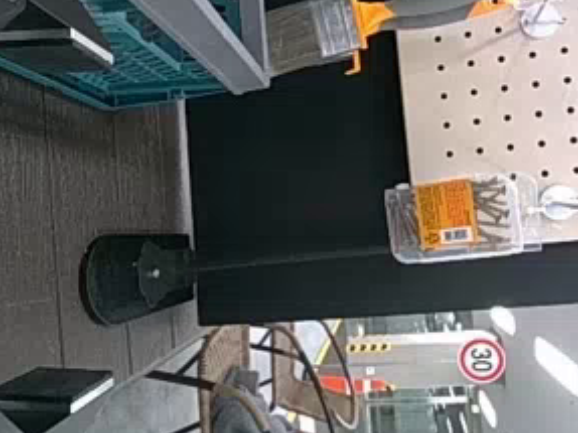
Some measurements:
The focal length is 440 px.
Operator: what is distance of the dark grained tabletop at pixel (45, 258) to the camera
Options: 0.359 m | 1.484 m | 0.177 m | 0.730 m
Robot: 0.359 m
Operator: Assess if the orange label at pixel (460, 218) is at a larger distance from the camera than pixel (490, 365).
Options: No | Yes
Robot: No
Operator: Estimate the distance from the camera to pixel (272, 33).
Options: 0.216 m | 0.377 m | 0.123 m
Robot: 0.377 m
Operator: Give the depth of pixel (440, 305) relative to the camera.
Options: 0.463 m | 0.662 m
Robot: 0.463 m
Operator: Work out how far pixel (526, 337) is from the dark grained tabletop at pixel (45, 258).
Options: 1.177 m | 2.384 m | 4.828 m | 9.780 m
Robot: 4.828 m
Operator: Which is closest to the camera between pixel (562, 31) and pixel (558, 329)?
Options: pixel (562, 31) | pixel (558, 329)
Robot: pixel (562, 31)
Operator: in the picture how much farther away pixel (526, 337) is than pixel (321, 202)
Options: 5.289 m | 1.874 m | 2.649 m | 3.743 m
Robot: 3.743 m
